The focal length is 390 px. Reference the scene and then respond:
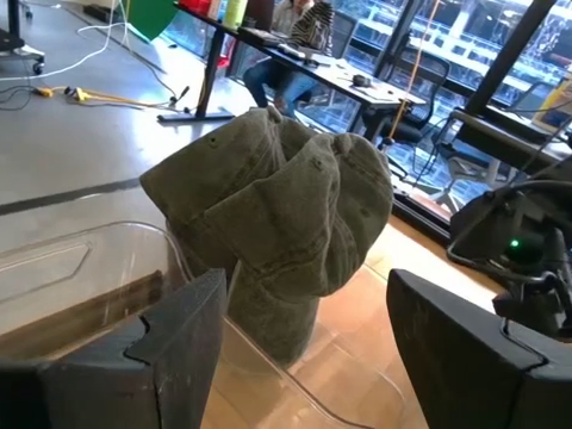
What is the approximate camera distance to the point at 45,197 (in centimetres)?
175.9

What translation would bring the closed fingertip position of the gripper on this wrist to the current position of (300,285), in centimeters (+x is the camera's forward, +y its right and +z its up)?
(16.9, 0.7, -3.1)

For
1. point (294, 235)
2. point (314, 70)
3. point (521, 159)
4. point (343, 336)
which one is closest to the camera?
point (294, 235)

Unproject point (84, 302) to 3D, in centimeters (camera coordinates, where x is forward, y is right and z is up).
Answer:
(28.5, -15.5, -6.7)

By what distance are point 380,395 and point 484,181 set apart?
2.88 m

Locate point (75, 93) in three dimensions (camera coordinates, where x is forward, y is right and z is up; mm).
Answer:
(2760, -1563, 899)

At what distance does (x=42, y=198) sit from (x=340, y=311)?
5.845 feet

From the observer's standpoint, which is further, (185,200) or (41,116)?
(41,116)

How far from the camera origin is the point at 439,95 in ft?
11.20

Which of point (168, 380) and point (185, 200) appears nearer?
point (168, 380)

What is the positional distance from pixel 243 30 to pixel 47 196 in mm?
1439

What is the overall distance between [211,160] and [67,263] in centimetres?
12.5

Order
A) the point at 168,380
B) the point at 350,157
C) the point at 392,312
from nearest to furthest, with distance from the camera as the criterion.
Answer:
1. the point at 168,380
2. the point at 392,312
3. the point at 350,157

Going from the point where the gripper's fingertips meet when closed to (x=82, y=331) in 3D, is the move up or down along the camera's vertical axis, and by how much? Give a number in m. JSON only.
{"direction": "down", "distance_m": 0.074}

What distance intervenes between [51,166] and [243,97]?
1955mm

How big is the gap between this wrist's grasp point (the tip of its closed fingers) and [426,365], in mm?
40

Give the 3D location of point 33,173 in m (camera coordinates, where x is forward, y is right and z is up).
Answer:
(1.872, -1.282, 0.209)

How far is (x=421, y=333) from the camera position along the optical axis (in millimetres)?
82

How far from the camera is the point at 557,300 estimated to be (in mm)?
356

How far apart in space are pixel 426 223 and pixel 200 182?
547mm

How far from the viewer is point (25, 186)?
177.0 cm

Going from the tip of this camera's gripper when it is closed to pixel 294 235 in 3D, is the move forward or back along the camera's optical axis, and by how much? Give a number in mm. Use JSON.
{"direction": "forward", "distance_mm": 147}

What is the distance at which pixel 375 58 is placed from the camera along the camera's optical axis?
3.49 meters

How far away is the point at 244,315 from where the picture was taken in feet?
0.94

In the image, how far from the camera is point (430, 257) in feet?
2.12

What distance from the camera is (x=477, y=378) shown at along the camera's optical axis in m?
0.07

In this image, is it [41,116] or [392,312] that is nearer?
[392,312]
